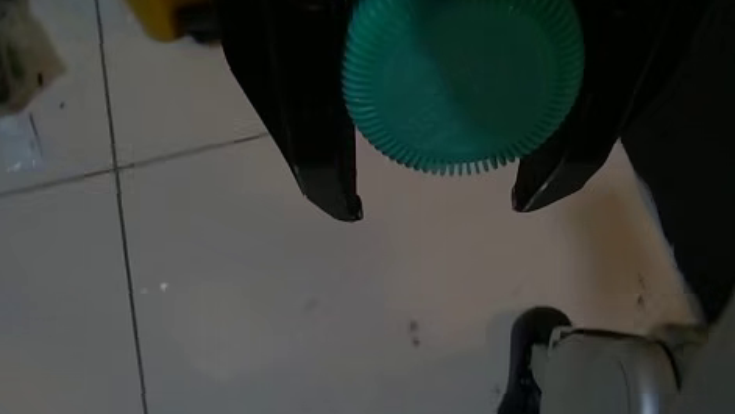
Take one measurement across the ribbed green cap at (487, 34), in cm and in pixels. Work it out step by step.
Real size: about 2.7 cm
Edges: (345, 34), (582, 34)
Size in the image = 582 - 345 = 237 px
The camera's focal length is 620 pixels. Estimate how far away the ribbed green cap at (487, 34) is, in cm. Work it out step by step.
Distance = focal length * real size / size in the image = 620 * 2.7 / 237 = 7.1 cm
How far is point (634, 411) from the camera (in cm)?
26.1
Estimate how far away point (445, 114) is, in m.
0.074
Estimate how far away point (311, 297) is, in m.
0.638
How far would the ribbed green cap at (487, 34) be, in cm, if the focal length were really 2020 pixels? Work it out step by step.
Distance = focal length * real size / size in the image = 2020 * 2.7 / 237 = 23.0 cm
